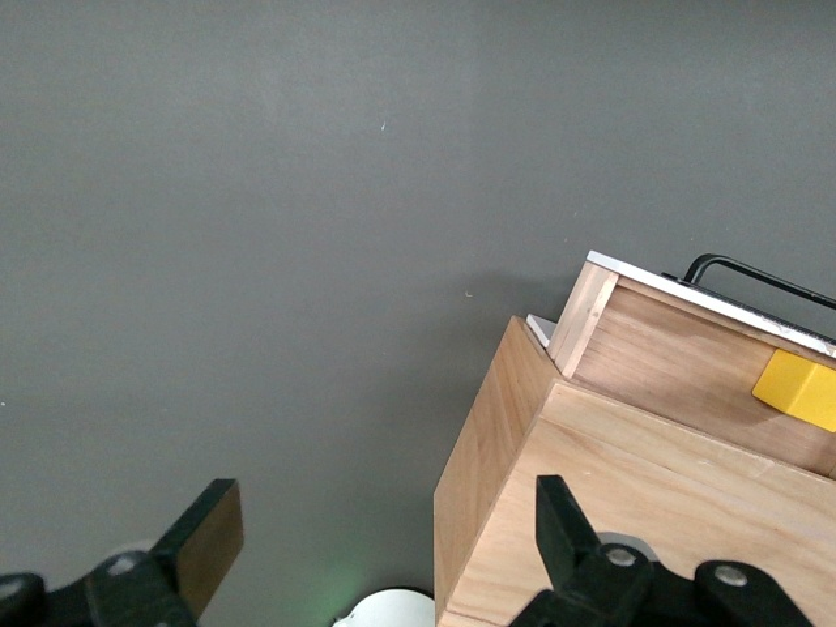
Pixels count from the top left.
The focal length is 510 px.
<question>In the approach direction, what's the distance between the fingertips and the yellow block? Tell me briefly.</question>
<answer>Roughly 26.2 centimeters ahead of the tips.</answer>
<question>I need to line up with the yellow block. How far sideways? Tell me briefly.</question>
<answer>Best guess: 32.6 centimeters to the right.</answer>
